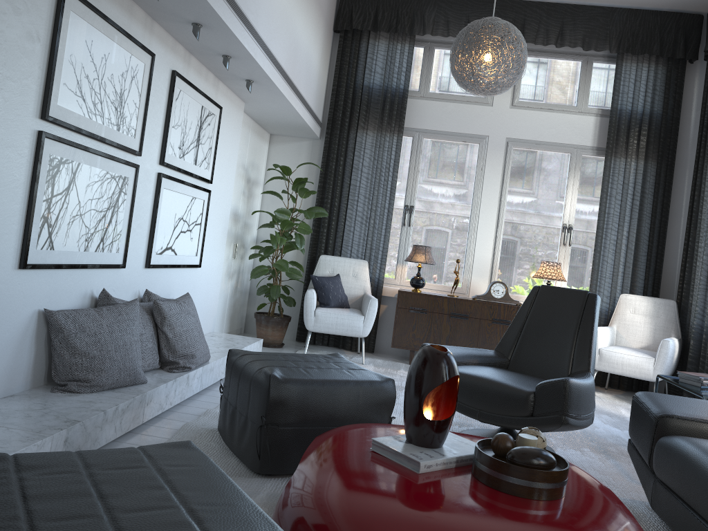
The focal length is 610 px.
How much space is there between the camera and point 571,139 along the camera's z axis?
18.0 feet

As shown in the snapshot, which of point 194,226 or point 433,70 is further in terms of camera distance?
point 433,70

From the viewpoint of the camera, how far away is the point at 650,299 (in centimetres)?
504

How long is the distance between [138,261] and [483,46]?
8.05ft

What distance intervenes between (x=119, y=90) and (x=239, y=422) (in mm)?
1582

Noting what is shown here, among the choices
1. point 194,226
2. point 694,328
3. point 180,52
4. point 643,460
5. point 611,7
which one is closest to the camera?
point 643,460

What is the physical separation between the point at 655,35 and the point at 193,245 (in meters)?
4.26

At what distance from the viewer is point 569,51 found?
5.53 meters

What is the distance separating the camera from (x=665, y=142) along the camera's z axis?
5.32 m

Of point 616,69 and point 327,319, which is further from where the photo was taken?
point 616,69

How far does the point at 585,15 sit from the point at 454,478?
4.90 m

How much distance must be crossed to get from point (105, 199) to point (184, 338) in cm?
81

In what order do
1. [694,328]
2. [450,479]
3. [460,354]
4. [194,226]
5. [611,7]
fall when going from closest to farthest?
[450,479] → [460,354] → [194,226] → [694,328] → [611,7]

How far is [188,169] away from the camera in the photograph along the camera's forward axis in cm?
369

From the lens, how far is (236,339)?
4.35 metres

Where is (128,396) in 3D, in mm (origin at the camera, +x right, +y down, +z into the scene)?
(-926, 638, 2514)

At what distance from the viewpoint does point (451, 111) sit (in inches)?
221

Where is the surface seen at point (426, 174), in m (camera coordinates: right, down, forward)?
(0.67, -0.61, 5.64)

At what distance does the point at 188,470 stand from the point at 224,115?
10.9 ft

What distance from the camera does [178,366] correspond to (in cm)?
308

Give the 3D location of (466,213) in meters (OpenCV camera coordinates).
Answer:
(1.02, -0.25, 5.59)

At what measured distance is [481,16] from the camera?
5.45 meters

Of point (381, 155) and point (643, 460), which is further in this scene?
point (381, 155)
